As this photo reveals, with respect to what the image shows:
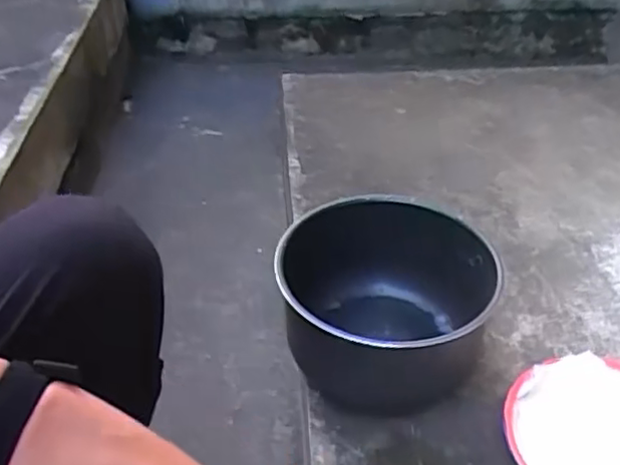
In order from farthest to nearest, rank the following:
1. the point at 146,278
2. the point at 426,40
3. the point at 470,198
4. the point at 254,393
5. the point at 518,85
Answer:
the point at 426,40 > the point at 518,85 > the point at 470,198 > the point at 254,393 > the point at 146,278

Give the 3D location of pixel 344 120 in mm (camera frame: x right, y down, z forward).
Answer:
(61, -196, 1156)

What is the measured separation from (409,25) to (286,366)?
1106mm

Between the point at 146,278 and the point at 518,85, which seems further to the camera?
the point at 518,85

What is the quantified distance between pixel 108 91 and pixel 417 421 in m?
1.005

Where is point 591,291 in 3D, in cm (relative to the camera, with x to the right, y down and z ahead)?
(36.7, 7.7, 86.0)

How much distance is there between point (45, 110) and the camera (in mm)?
1005

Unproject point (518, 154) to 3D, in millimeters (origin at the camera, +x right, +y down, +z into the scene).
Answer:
(377, -141, 1193)

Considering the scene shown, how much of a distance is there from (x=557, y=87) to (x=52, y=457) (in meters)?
1.293

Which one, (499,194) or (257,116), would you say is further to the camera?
(257,116)

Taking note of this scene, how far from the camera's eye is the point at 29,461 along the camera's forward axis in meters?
0.290

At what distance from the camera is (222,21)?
62.94 inches

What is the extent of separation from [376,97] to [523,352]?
658 mm

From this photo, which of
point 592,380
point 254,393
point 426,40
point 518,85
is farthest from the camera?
point 426,40

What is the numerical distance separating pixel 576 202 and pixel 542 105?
31.9 cm

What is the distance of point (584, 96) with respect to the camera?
1.314 m

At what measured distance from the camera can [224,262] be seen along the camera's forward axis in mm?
1137

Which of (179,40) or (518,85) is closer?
(518,85)

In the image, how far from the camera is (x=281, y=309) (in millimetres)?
979

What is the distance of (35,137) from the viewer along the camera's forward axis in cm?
94.8

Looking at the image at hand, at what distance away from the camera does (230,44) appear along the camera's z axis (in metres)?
1.666

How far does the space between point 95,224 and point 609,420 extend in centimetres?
46.6

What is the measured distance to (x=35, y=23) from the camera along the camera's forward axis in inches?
45.58
